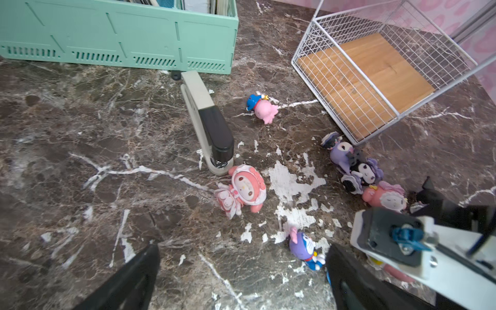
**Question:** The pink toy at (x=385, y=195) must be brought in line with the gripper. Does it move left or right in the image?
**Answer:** left

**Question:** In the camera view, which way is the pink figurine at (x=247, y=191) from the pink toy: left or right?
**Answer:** left

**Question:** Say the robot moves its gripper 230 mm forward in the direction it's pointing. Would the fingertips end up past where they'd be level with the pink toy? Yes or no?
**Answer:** yes

